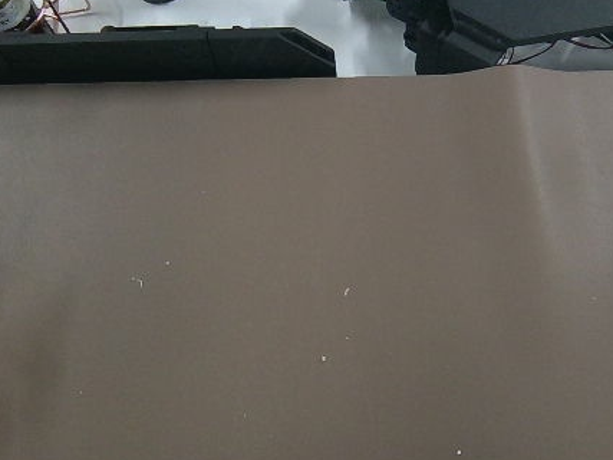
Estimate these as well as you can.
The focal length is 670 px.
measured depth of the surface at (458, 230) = 54 cm.
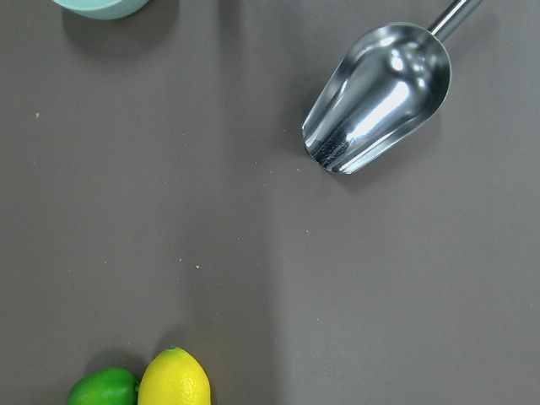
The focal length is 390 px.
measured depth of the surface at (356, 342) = 38 cm.
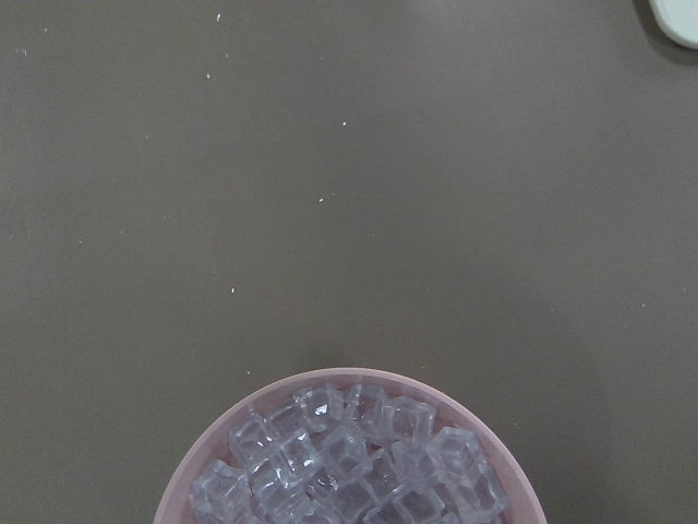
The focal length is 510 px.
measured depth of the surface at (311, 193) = 39 cm.
